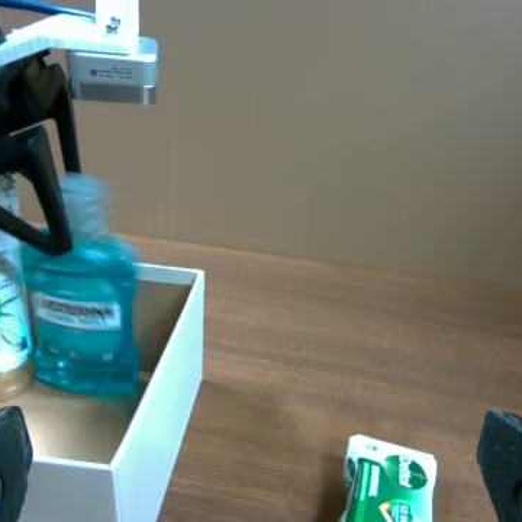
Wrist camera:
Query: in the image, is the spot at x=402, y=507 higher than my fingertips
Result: no
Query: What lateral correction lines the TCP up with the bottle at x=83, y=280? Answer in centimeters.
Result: left by 12.2 cm
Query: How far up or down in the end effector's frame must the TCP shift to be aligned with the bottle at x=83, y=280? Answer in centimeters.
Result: down by 7.0 cm
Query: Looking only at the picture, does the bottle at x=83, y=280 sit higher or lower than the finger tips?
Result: higher
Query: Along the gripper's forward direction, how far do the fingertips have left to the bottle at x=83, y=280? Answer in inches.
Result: 8.0 in
